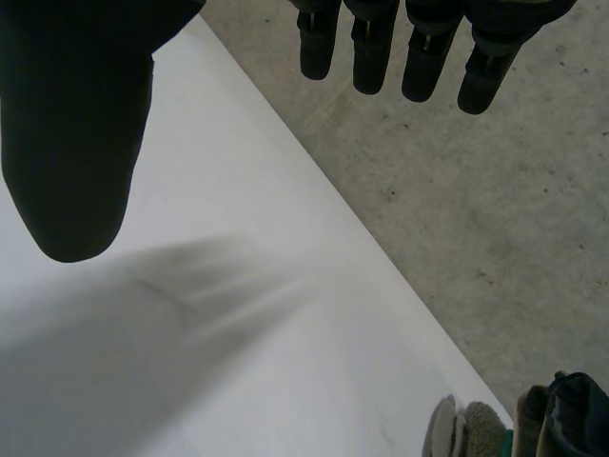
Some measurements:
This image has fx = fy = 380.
Q1. Estimate the camera's range to the spot at x=313, y=173. [millimetres] Roughly is fine. Write numbers in words.
A1. Six hundred sixty-two millimetres.

Q2. What's the depth to the spot at x=278, y=200, in millimetres? Roughly is fine. Write numbers in words.
A2. Four hundred fifty-four millimetres.

Q3. Which has the larger distance to the camera, the spot at x=273, y=184 or the spot at x=553, y=282?
A3. The spot at x=553, y=282.

Q4. Is the spot at x=234, y=407 in excess of 510 millimetres from the lens? Return a boolean.
A4. False

Q5. Checking: how far is the spot at x=195, y=397 from my camera right now, in millimetres? Roughly is fine. Write numbers in words.
A5. One hundred ninety-seven millimetres.

